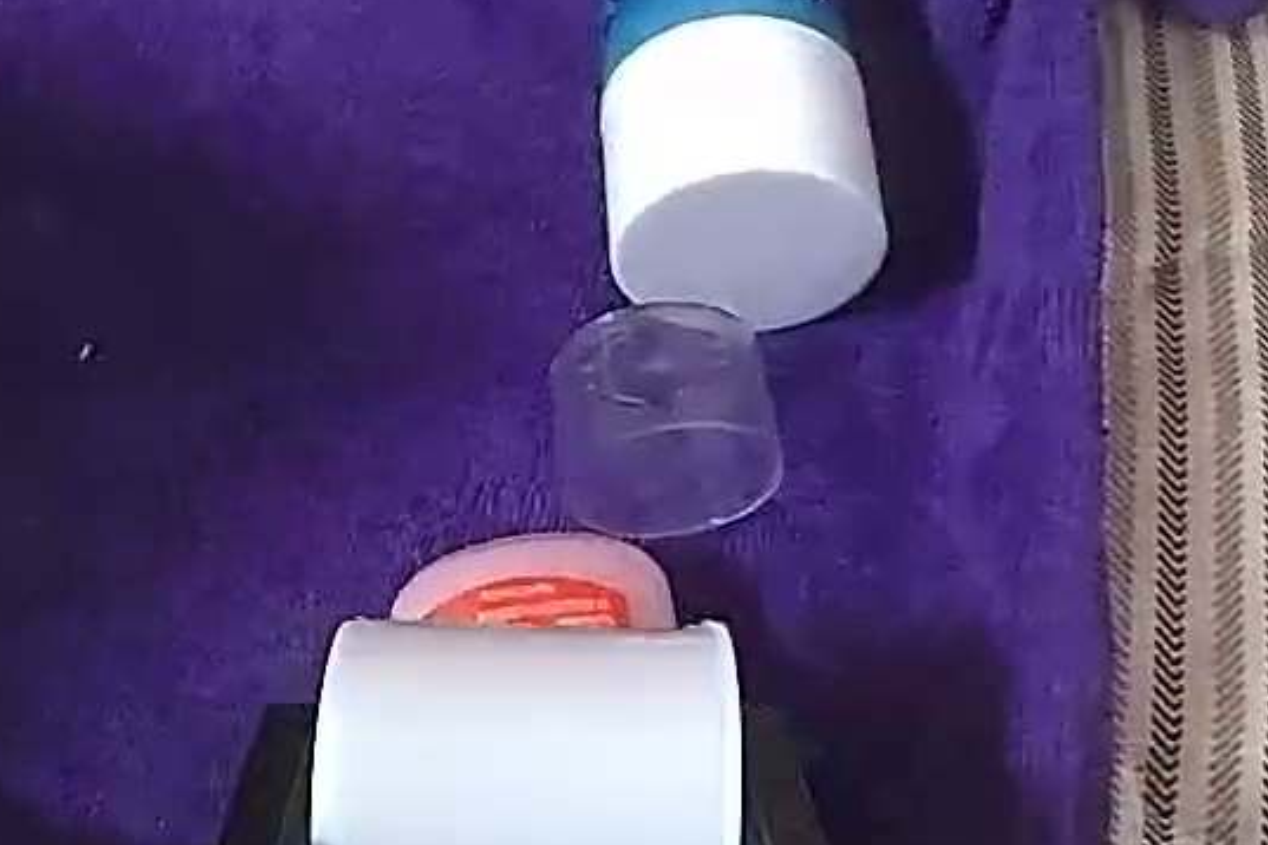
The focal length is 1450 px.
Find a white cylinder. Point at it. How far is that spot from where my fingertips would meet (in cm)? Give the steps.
Where the fingertips would meet: pixel (536, 780), depth ≈ 12.9 cm
White cylinder: pixel (735, 135), depth ≈ 17.3 cm
Forward = object depth − fingertip depth = 17.3 − 12.9 = 4.4 cm
Right of the fingertips ≈ 2.4 cm
Down from the fingertips ≈ -6.6 cm
Straight-line distance = √(forward² + right² + down²) = √(4.4² + 2.4² + (-6.6)²) = 8.3 cm
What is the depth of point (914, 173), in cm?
20.7
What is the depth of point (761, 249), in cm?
18.1
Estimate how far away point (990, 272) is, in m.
0.176
